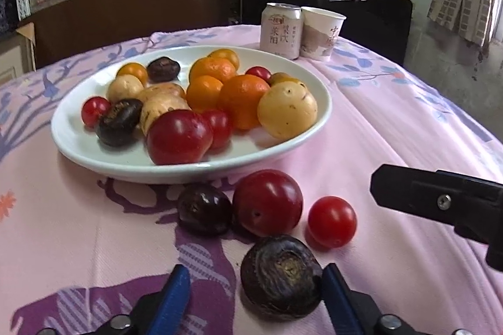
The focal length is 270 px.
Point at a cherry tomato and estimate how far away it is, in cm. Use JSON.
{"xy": [332, 222], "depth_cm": 14.2}
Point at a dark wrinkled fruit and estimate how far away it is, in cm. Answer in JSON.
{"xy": [281, 273], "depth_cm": 11.8}
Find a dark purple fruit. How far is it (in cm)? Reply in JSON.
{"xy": [117, 126], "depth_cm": 17.5}
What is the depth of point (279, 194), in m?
0.137
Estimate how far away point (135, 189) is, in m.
0.173
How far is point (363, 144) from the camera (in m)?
0.229
